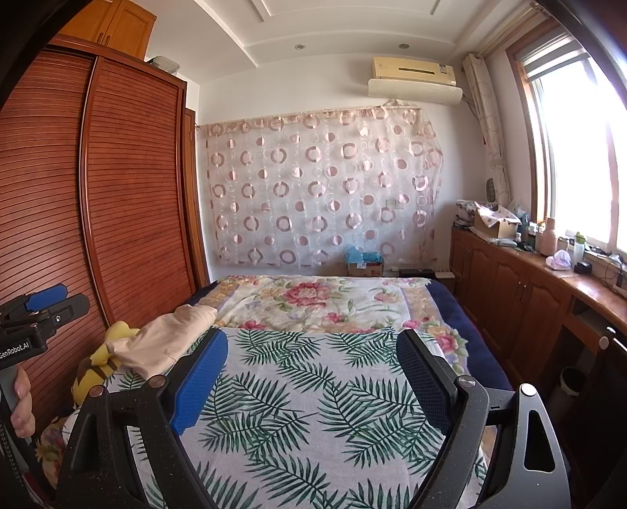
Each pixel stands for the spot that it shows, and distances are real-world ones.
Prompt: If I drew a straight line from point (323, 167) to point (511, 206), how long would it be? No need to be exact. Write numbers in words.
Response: Six feet

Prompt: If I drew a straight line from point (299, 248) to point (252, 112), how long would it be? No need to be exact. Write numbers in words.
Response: Five feet

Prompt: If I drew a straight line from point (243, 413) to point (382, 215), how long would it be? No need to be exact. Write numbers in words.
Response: Seven feet

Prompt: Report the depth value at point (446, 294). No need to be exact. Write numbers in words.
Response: Four feet

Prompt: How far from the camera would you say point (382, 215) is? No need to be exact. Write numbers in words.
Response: Seven feet

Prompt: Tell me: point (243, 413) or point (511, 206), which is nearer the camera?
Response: Point (243, 413)

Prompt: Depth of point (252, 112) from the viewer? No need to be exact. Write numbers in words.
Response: Six feet

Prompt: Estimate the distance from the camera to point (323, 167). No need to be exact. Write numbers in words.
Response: Seven feet

